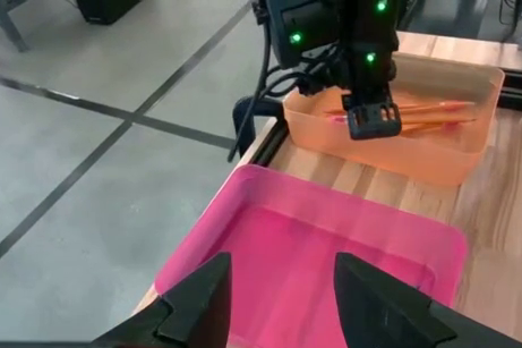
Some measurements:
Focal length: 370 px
the pink bin at [277, 220] separation from fingertips (m): 0.36
measured fingertip distance to the orange bin at [433, 154] (m): 0.41
